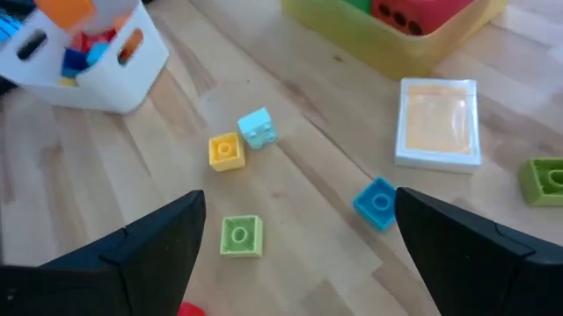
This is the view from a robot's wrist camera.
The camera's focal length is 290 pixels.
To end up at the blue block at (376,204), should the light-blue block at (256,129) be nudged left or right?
right
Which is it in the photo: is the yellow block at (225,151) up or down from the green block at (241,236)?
up
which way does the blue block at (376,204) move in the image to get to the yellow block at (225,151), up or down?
up
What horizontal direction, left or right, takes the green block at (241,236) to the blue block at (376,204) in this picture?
right
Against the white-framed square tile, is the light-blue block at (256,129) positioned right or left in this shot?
left
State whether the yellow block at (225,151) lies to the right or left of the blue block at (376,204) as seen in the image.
left
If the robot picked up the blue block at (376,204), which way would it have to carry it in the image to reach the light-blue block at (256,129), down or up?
up
